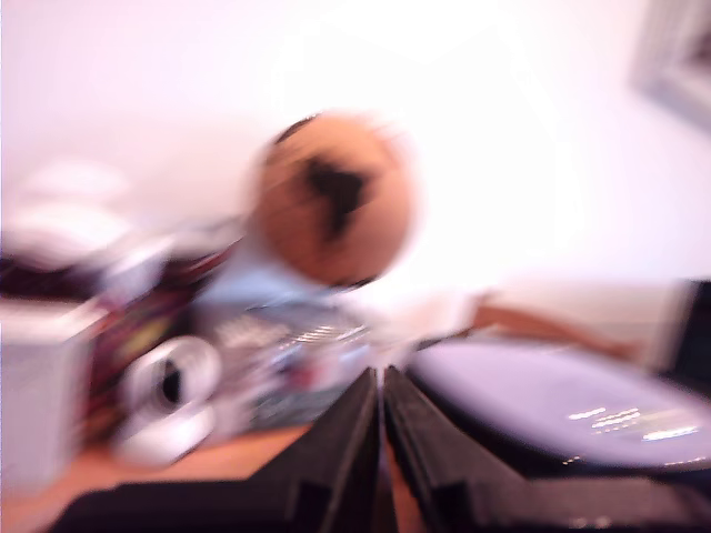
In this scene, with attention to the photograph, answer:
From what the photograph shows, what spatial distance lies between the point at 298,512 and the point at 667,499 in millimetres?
39

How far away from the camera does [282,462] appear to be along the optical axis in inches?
3.35

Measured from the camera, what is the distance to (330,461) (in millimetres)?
84

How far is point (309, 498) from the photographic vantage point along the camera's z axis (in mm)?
61

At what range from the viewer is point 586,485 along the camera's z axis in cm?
5.6

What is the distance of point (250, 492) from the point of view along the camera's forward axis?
0.06 m

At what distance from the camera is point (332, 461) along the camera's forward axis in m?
0.08

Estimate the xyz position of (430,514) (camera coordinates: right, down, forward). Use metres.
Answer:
(0.011, 0.038, 0.076)

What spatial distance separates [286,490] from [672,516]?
40 millimetres

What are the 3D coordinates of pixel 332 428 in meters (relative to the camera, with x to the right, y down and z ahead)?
(-0.005, 0.031, 0.096)

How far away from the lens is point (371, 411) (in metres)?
0.11

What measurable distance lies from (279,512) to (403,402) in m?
0.06

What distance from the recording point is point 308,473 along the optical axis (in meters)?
0.08
